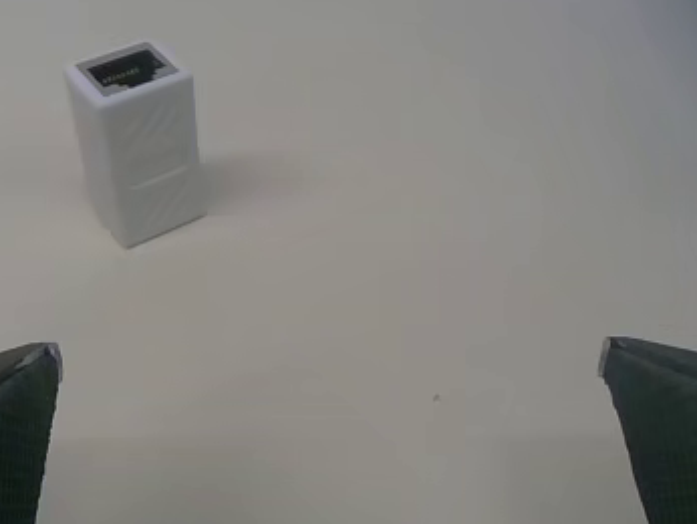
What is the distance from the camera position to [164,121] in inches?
6.55

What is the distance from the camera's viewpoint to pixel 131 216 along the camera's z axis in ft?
0.561

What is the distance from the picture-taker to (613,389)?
0.340ft

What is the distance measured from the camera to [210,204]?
186 mm

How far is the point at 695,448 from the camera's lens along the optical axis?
8.4 centimetres

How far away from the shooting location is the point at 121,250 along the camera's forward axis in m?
0.174

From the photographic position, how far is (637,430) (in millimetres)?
96

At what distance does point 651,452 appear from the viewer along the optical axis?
0.304ft
